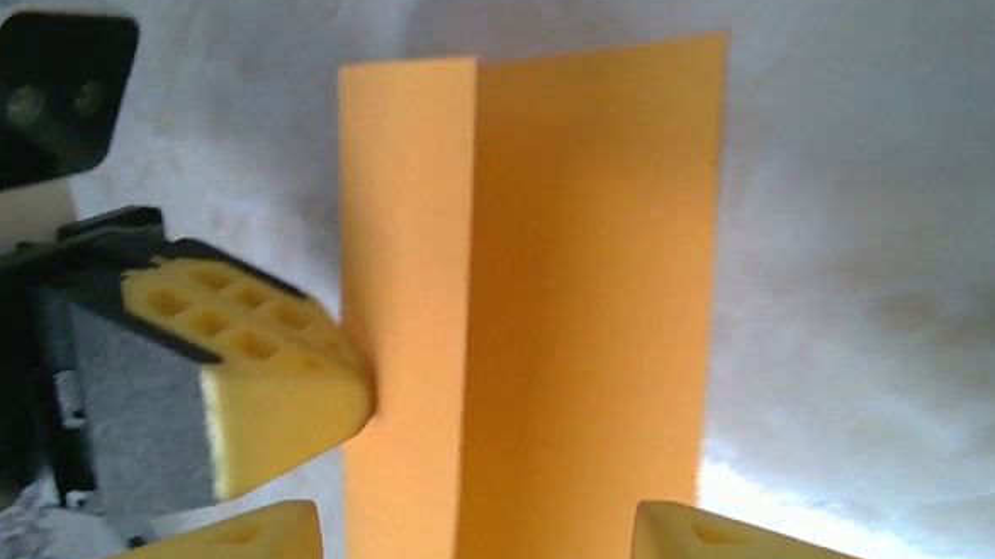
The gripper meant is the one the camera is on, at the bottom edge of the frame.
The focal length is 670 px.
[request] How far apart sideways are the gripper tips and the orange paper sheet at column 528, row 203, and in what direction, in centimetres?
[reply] right by 1.4 centimetres
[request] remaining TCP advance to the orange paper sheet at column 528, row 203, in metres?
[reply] 0.096 metres
